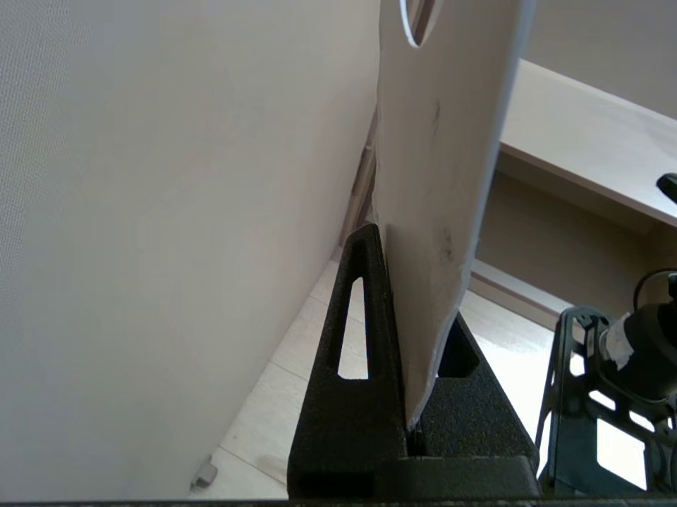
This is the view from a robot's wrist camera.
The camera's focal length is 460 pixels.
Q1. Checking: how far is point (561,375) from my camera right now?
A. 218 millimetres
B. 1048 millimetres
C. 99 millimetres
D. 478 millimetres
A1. D. 478 millimetres

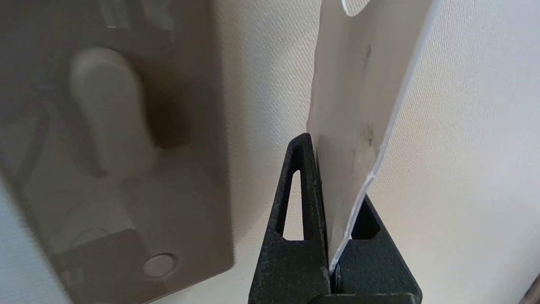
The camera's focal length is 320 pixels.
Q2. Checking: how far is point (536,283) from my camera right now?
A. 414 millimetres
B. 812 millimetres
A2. B. 812 millimetres

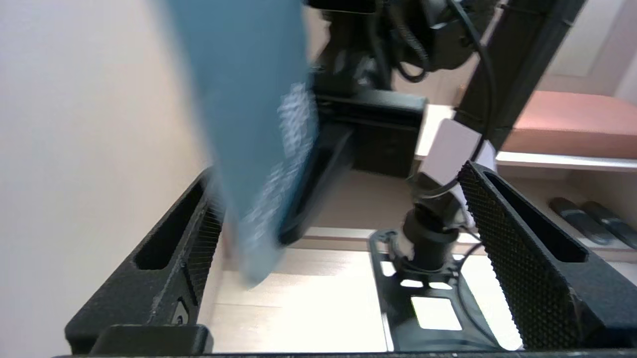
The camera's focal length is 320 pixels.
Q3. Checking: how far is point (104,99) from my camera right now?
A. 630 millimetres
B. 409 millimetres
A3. B. 409 millimetres

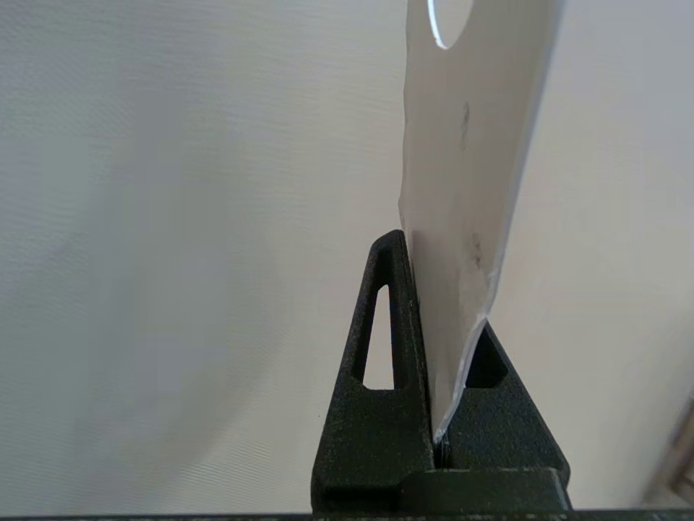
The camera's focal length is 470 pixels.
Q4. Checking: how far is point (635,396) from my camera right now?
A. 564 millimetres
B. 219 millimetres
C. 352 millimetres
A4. A. 564 millimetres

